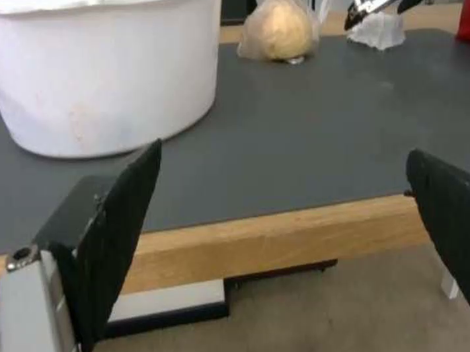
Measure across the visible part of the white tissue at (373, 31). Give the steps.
Physical size ≈ 8.2 cm
Opposite edges: (349, 31), (403, 31)
Apparent size = 403 - 349 = 54 px
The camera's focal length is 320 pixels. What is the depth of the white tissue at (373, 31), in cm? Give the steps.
Distance from the camera = focal length · physical size / apparent size = 320 · 8.2 / 54 = 48.6 cm
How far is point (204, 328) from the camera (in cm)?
108.2
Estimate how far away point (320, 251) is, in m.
0.211
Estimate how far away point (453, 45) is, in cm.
50.2
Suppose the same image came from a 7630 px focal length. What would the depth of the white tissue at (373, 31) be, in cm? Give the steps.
Distance from the camera = focal length · physical size / apparent size = 7630 · 8.2 / 54 = 1158.6 cm
